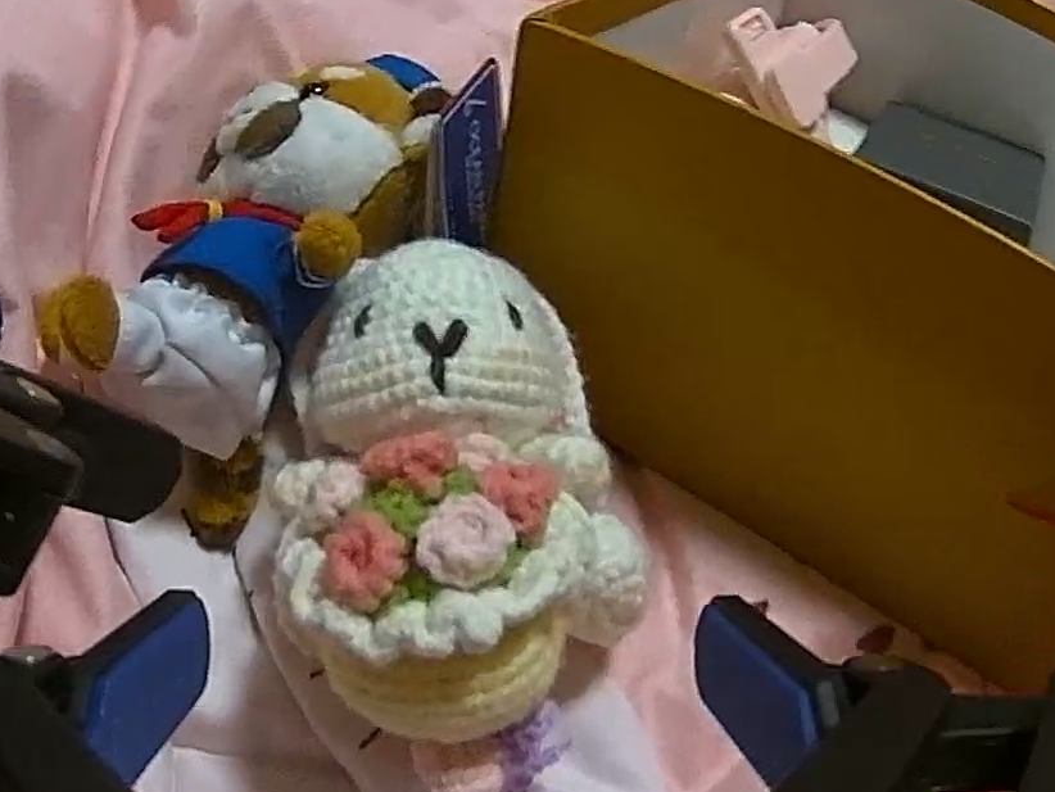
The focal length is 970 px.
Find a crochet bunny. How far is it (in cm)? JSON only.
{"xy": [447, 544], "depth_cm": 17.2}
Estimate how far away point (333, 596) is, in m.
0.17
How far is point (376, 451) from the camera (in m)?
0.19
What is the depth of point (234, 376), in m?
0.22
